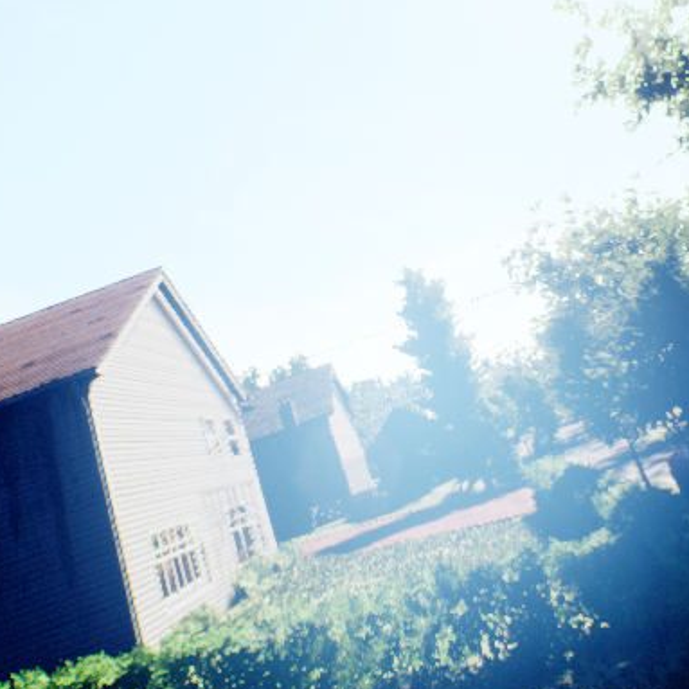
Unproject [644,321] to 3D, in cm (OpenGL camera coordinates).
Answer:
(650, 51, -1176)

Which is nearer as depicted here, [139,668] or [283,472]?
[139,668]

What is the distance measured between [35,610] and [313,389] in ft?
103

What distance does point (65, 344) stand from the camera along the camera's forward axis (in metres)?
17.3

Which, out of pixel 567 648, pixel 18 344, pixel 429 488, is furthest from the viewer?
pixel 429 488

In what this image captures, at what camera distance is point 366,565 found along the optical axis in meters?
19.9

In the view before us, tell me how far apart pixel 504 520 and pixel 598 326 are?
9036mm

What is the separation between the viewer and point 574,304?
18812 mm

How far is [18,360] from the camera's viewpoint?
17544mm

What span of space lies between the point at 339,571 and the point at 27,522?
898 cm

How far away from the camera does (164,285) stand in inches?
831

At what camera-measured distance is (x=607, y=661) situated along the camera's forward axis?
8155mm

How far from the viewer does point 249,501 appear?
22669 millimetres

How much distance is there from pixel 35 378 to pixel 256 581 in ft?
29.6

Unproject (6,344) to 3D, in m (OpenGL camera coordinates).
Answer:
(-10.50, 0.08, -19.47)

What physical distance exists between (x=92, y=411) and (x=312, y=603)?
24.9 ft

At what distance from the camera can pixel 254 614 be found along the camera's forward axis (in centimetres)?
1569

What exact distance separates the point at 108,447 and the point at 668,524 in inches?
497

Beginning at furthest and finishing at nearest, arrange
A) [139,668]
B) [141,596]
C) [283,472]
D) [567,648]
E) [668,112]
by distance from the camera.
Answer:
1. [283,472]
2. [668,112]
3. [141,596]
4. [139,668]
5. [567,648]

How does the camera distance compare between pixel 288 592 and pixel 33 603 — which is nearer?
pixel 33 603

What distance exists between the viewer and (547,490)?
1677 cm

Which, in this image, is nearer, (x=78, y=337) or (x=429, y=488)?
(x=78, y=337)

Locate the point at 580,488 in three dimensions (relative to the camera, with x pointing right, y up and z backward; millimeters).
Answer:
(6089, -3665, -14413)
